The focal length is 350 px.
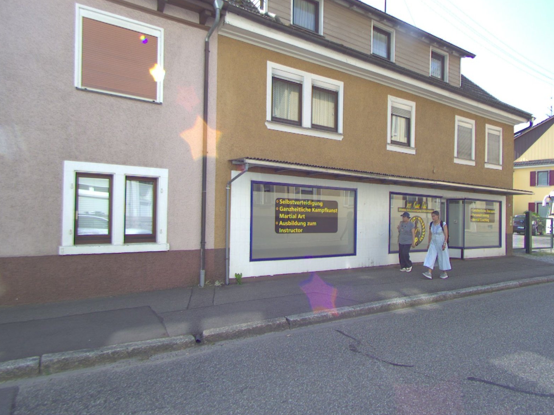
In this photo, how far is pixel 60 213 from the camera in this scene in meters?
5.74

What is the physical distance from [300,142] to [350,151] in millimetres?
1679

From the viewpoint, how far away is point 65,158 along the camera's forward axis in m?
5.78

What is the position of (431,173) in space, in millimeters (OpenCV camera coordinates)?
(4941, -1036, 11153)

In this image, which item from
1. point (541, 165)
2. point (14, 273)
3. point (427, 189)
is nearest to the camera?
point (14, 273)

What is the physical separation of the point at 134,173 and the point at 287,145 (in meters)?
3.48

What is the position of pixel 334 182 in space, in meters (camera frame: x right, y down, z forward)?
(1.47, -0.63, 8.94)

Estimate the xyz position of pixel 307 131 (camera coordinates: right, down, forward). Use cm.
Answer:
(74, -179, 851)

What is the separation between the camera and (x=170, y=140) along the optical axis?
6.71 meters

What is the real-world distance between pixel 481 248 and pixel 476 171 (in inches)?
106

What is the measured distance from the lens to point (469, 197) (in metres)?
12.4

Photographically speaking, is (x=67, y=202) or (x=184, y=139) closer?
(x=67, y=202)

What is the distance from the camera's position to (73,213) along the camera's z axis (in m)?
5.94

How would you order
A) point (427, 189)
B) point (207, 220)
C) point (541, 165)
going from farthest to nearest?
point (541, 165), point (427, 189), point (207, 220)

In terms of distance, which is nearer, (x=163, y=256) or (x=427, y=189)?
(x=163, y=256)

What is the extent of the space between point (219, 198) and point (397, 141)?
5.92 meters

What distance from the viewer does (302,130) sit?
8.45 meters

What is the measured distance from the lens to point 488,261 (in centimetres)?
1122

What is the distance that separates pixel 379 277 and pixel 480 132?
26.1ft

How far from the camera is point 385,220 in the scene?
996 centimetres

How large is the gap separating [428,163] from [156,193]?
8.50 meters

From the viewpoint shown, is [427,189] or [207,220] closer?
[207,220]

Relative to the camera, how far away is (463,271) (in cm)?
924
